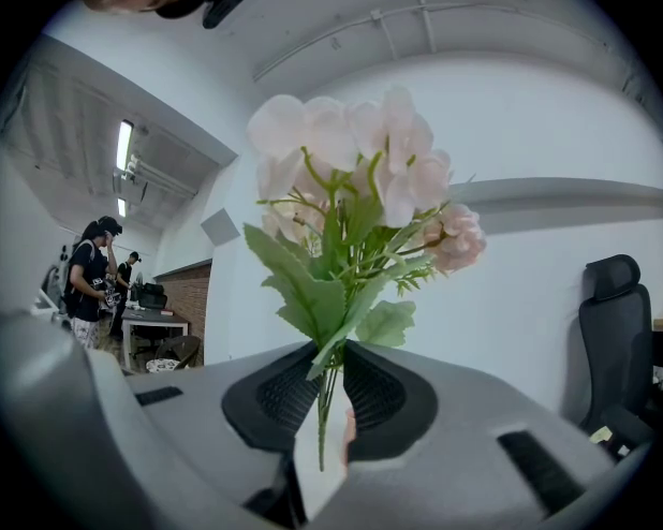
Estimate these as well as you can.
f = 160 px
Of the spot at (233, 312) and the spot at (214, 193), the one in front from the camera's view is the spot at (233, 312).
The Euclidean distance from the spot at (453, 355) to the spot at (232, 148) measures 183.9 centimetres.
The distance from the camera to the spot at (212, 179) is 200.8 centimetres.
The distance from the camera to the spot at (453, 355) comes out to 48.0 centimetres.
Between the spot at (232, 148) and the spot at (364, 359), the object deeper in the scene is the spot at (232, 148).
Along the camera's viewing axis, the spot at (209, 333) is 93.3 centimetres out.
The vector from the spot at (209, 333) to the spot at (212, 179) has a length of 232.1 centimetres.
